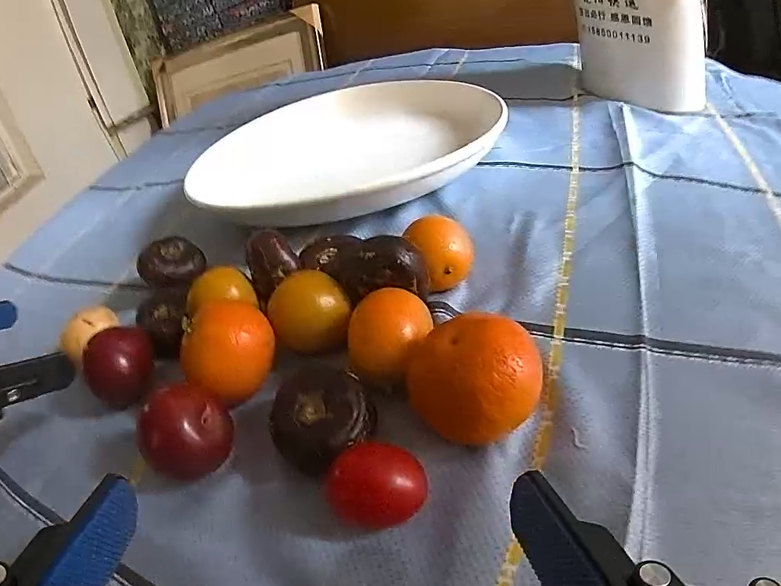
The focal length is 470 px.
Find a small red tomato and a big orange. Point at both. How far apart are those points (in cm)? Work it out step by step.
Small red tomato: at (374, 480), depth: about 13.8 cm
Big orange: at (475, 374), depth: about 14.1 cm
Difference in the image plane: about 4.5 cm
Depth difference = 14.1 - 13.8 = 0.3 cm
Distance = sqrt(difference in the image plane^2 + depth difference^2) = sqrt(4.5^2 + 0.3^2) = 4.5 cm
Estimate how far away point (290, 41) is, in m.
1.14
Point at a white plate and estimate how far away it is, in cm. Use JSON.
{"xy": [353, 151], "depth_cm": 37.3}
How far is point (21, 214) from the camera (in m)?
1.15
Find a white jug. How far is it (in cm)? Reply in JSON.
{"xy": [640, 14], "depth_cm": 26.2}
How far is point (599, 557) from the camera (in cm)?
7.0
